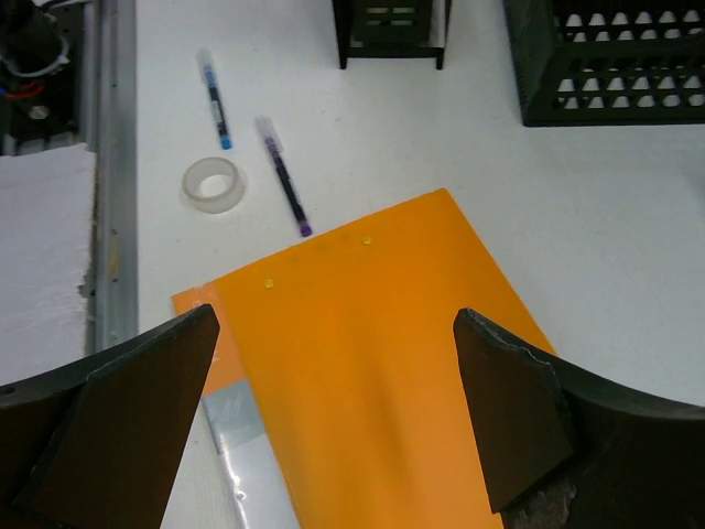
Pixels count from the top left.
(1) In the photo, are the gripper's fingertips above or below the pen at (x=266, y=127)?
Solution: below
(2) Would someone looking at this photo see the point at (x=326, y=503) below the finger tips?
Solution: yes
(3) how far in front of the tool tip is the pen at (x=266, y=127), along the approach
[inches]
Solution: ~11.8 in
